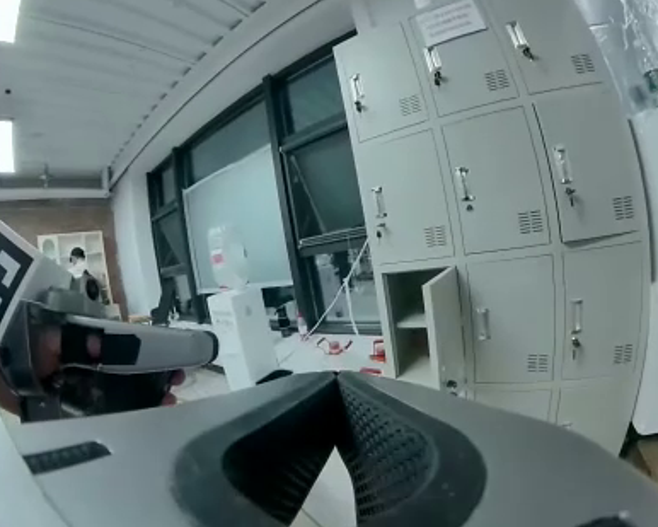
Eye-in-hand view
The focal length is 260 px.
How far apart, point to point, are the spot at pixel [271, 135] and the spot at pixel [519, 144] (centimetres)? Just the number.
186.1

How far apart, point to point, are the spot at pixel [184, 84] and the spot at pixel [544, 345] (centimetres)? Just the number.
325.0

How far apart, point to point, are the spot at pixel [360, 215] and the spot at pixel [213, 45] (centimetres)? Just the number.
199.9

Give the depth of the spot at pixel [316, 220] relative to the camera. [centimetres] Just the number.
198.4

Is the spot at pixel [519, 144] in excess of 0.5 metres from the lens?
Yep.

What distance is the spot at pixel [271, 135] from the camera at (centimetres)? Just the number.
196.7

